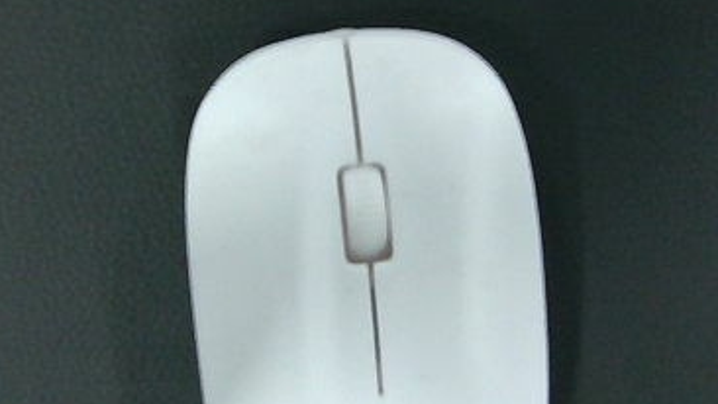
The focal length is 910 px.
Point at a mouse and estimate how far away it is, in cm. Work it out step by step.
Location: (367, 248)
Opposite edges: (195, 332), (545, 302)
Size in pixels = √((545 − 195)² + (332 − 302)²) = 351 px
Real size ≈ 5.7 cm
Depth = focal length × real size ÷ size in pixels = 910 × 5.7 ÷ 351 = 14.8 cm
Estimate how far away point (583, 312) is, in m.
0.173
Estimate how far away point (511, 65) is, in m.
0.158
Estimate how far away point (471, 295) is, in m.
0.146
